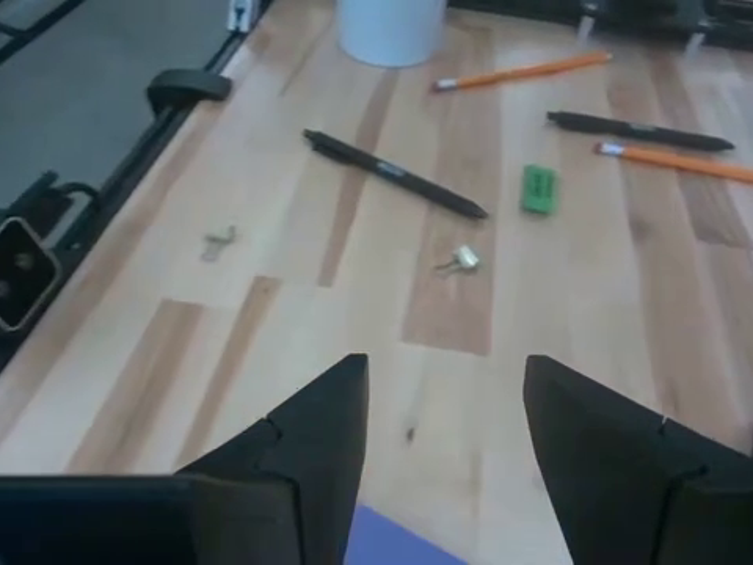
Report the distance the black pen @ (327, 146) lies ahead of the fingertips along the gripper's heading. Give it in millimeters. 271
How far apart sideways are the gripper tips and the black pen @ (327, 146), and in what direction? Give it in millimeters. 62 left
